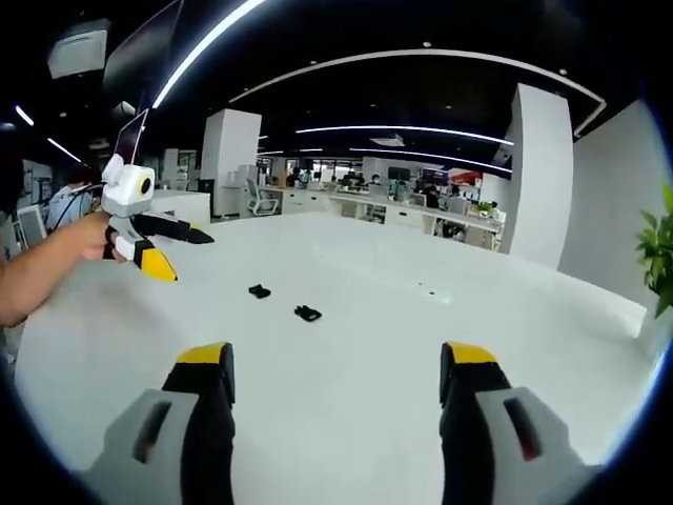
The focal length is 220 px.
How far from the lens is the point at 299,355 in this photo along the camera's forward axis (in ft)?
0.619

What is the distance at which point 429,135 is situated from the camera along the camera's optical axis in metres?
4.106

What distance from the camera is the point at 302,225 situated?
76.2 cm

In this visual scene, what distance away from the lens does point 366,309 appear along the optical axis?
27.9cm

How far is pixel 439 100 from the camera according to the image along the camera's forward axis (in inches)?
104.77

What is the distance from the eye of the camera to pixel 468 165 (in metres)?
4.408

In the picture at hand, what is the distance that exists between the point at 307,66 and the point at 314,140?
229.9 cm

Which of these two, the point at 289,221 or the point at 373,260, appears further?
the point at 289,221

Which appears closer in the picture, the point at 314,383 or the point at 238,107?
the point at 314,383

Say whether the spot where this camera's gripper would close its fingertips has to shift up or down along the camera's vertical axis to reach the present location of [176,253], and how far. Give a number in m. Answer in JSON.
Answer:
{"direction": "up", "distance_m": 0.049}

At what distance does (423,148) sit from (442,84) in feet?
7.982

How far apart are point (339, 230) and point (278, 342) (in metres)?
0.556

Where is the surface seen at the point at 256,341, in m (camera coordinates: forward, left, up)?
(0.197, 0.079, -0.091)

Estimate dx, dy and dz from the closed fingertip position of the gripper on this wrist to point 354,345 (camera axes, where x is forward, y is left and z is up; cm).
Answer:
(8.2, -0.8, -4.2)

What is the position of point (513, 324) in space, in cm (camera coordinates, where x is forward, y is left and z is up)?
(23.9, -26.9, -11.3)

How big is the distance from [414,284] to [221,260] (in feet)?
1.188

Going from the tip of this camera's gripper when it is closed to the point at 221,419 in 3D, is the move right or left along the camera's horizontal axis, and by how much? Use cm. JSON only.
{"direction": "left", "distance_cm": 5.5}

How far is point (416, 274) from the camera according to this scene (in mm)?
417

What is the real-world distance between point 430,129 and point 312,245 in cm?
446.7

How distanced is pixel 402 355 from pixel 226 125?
5197mm

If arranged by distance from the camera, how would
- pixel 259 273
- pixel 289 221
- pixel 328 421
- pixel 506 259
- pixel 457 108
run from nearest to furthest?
pixel 328 421 → pixel 259 273 → pixel 506 259 → pixel 289 221 → pixel 457 108

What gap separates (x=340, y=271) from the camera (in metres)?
0.393

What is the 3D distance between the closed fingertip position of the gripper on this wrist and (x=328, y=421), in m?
0.068

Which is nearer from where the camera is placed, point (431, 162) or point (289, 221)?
point (289, 221)

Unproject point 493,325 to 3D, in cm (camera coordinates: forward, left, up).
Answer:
(24.2, -22.4, -10.7)

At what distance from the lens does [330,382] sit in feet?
0.525

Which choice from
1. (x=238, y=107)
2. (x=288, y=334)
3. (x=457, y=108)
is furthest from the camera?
(x=238, y=107)
